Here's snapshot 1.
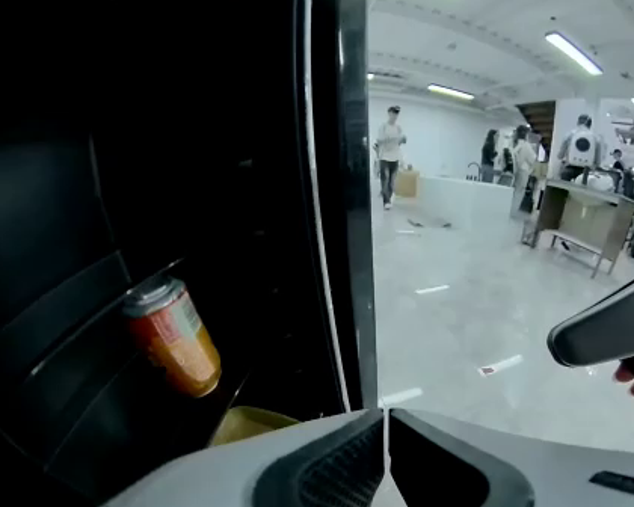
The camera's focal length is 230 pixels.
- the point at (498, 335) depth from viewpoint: 29.4 inches
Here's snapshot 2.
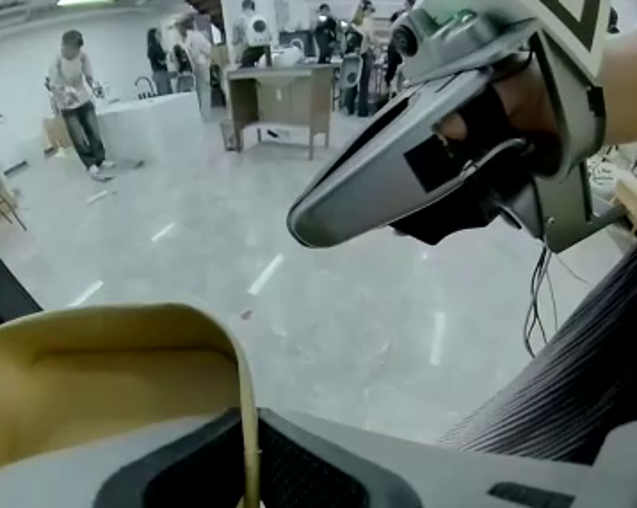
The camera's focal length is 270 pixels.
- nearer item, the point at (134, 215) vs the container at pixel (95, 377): The container at pixel (95, 377)
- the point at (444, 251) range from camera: 55.0 inches
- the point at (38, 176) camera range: 92.2 inches
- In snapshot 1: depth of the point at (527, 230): 68.9 inches
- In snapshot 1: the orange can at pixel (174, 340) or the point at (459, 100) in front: The orange can at pixel (174, 340)
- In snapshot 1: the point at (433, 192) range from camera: 111.5 inches
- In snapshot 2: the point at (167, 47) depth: 108.3 inches
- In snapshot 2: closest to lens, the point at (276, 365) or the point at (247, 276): The point at (276, 365)
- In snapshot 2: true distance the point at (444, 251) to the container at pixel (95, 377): 59.2 inches
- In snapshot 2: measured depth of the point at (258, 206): 63.0 inches
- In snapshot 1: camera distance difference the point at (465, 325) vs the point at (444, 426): 31.1 inches
